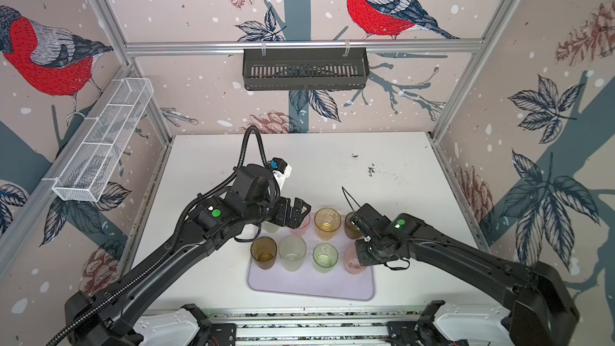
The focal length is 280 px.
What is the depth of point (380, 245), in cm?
60.5
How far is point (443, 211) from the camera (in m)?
0.999
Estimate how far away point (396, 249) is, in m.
0.579
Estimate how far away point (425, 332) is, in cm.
65.1
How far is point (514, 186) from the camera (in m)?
0.828
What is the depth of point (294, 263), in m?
0.865
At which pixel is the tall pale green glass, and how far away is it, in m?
(292, 247), 0.816 m
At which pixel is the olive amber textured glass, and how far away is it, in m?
(264, 251), 0.854 m
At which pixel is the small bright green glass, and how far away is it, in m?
(325, 255), 0.874 m
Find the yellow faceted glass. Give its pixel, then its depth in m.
(326, 222), 0.941 m
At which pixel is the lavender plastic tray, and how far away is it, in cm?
(308, 261), 87.8 cm
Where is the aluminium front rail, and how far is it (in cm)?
(291, 325), 77.8 cm
